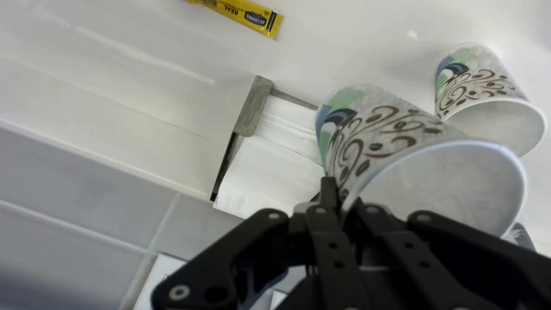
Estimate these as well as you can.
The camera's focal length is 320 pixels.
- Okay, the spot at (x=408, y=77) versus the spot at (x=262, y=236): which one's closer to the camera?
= spot at (x=262, y=236)
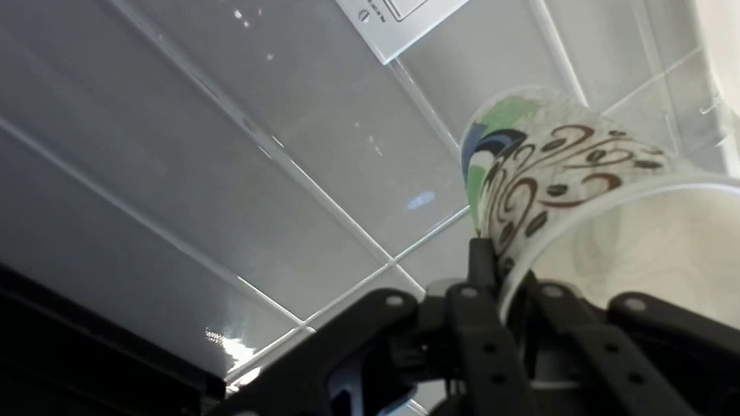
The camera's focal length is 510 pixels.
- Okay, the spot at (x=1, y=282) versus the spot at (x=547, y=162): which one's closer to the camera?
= spot at (x=547, y=162)
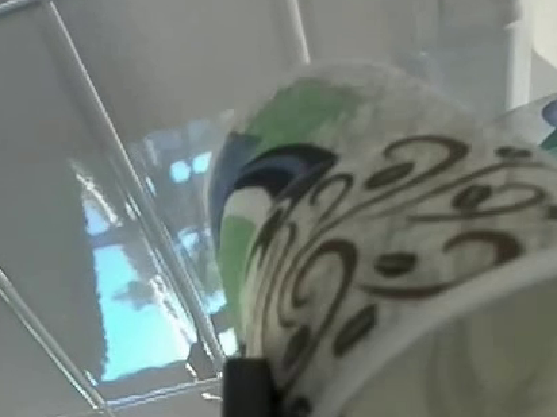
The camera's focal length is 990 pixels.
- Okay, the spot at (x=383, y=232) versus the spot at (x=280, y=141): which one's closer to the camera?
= spot at (x=383, y=232)
